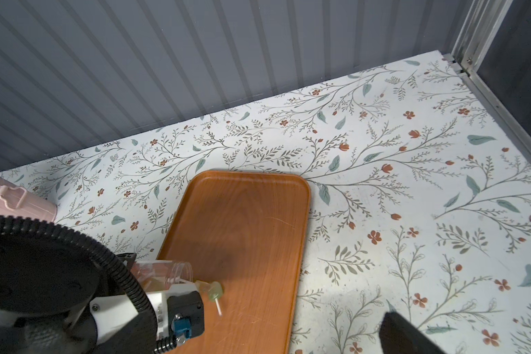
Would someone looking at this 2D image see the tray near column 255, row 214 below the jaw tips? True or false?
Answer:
false
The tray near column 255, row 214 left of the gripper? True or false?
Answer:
true
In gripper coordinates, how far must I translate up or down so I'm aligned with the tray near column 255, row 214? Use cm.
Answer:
9.8 cm down
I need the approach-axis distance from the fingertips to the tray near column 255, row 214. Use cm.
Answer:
about 24.8 cm
